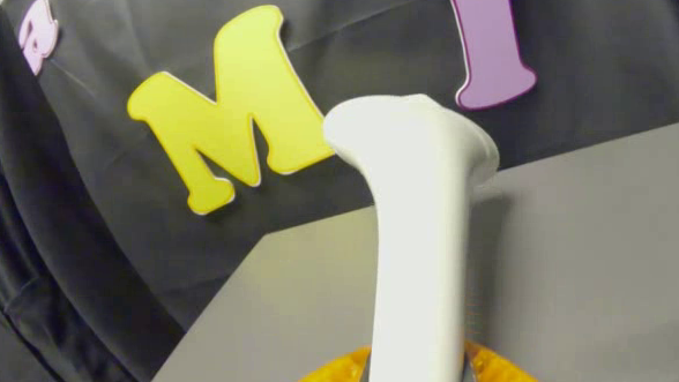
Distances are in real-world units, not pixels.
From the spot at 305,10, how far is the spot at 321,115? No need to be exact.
204 mm.
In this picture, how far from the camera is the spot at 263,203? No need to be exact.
691 mm.
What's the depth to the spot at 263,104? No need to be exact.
607 mm.
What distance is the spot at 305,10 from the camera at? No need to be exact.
530 mm.
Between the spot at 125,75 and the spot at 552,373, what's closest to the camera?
The spot at 552,373.
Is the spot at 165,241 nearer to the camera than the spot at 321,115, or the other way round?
The spot at 321,115.
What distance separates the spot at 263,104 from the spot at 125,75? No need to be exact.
340 mm.
